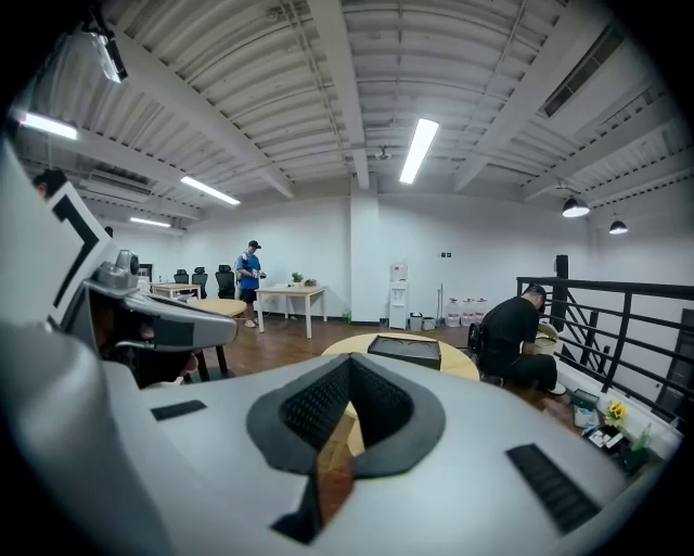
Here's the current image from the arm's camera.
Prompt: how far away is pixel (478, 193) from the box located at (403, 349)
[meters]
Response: Approx. 3.802 m.

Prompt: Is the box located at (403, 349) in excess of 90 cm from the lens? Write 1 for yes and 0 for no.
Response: 0

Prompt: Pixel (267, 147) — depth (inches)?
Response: Approx. 78.2 in.

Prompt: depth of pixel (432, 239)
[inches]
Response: Approx. 115.0 in.

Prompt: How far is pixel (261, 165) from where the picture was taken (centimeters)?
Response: Approx. 195.2 cm.

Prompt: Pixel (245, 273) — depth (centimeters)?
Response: Approx. 266.1 cm.

